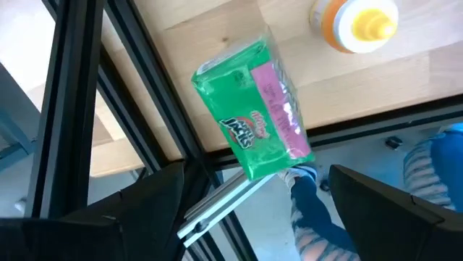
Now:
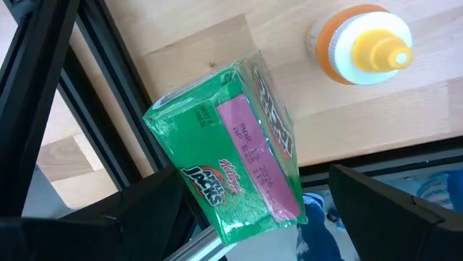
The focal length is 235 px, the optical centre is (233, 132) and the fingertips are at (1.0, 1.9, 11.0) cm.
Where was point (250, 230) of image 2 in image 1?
[272, 166]
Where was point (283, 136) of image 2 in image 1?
[292, 98]
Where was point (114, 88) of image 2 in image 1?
[136, 62]
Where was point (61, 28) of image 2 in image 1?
[95, 10]
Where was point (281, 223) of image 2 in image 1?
[295, 160]
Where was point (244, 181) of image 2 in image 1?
[269, 127]
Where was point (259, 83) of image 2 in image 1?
[274, 53]
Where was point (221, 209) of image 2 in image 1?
[250, 151]
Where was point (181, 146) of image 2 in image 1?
[222, 102]
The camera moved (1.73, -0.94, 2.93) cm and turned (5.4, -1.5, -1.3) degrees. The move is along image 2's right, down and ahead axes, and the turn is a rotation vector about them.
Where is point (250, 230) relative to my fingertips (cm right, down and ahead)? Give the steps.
Match in image 1: (272, 166)
Lens distortion: small
Corrected for the turn = (272, 166) rotated by (-5.4, 1.5, 1.3) degrees = (278, 190)
Disparity in y = 190 - 230 = -40 px
Pixels from centre = 190 - 132 = 58 px
Depth = (focal length × move down - pixels from centre × move ahead) / disparity = (235 × (-0.94) - 58 × 2.93) / (-40) = (-220.9 - 169.94) / (-40) = -390.84 / (-40) = 9.8 cm
Right of the camera = (x - centre x) × depth / focal length = (250 - 233) × 9.8 / 235 = 0.7 cm
Down from the camera = (y - centre y) × depth / focal length = (230 - 132) × 9.8 / 235 = 4.1 cm
From the fingertips = (right, down, depth) - fingertips = (0.7, 4.1, 9.8) - (1.0, 1.9, 11.0) = (-0.3, 2.2, -1.2) cm
Between the fingers? maybe
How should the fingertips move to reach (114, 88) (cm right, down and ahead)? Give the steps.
Match in image 1: (136, 62)
Lens distortion: small
Corrected for the turn = (136, 62) rotated by (-5.4, 1.5, 1.3) degrees = (147, 84)
Disparity in x = 147 - 114 = 33 px
Pixels from centre = 147 - 233 = -86 px
Depth = (focal length × move right - pixels from centre × move ahead) / disparity = (235 × 1.73 - (-86) × 2.93) / 33 = (406.55 - (-251.98)) / 33 = 658.53 / 33 = 20.0 cm
Right of the camera = (x - centre x) × depth / focal length = (114 - 233) × 20.0 / 235 = -10.1 cm
Down from the camera = (y - centre y) × depth / focal length = (88 - 132) × 20.0 / 235 = -3.7 cm
From the fingertips = (right, down, depth) - fingertips = (-10.1, -3.7, 20.0) - (1.0, 1.9, 11.0) = (-11.1, -5.6, 9.0) cm
Between the fingers? no
